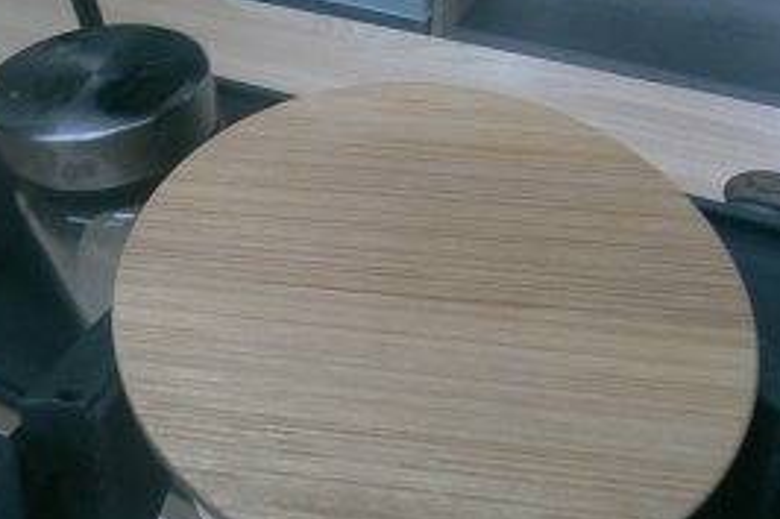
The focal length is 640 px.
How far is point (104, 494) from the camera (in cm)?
7.0
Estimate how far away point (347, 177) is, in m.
0.08
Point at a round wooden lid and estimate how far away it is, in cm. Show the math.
Location: (429, 329)
Opposite edges: (118, 341), (752, 341)
Size in pixels = 752 − 118 = 634 px
True size ≈ 6.6 cm
Depth = focal length × true size ÷ size in pixels = 640 × 6.6 ÷ 634 = 6.7 cm
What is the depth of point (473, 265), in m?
0.07
